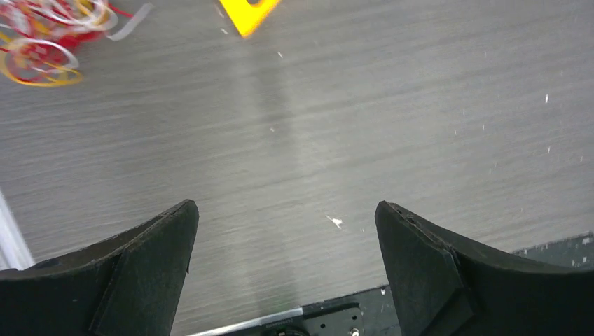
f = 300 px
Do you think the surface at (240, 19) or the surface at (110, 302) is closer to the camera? surface at (110, 302)
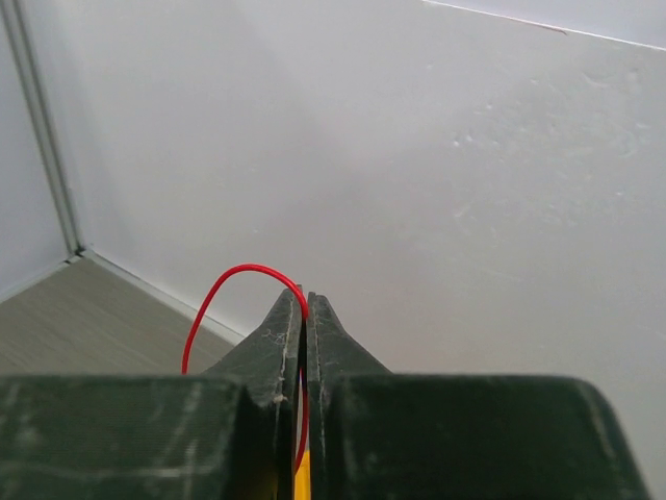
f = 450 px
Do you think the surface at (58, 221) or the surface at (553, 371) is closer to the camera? surface at (553, 371)
